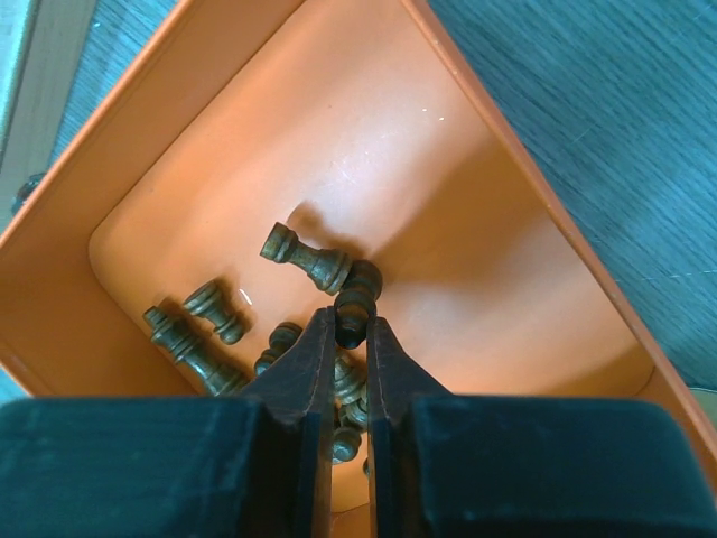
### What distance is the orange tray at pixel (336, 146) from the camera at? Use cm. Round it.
around 16 cm

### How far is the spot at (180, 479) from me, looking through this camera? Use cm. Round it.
around 3 cm

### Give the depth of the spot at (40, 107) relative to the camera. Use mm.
around 168 mm

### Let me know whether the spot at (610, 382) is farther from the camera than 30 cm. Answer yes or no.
no

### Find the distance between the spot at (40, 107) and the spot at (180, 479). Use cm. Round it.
around 19 cm

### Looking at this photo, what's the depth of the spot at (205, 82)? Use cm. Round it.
around 14 cm

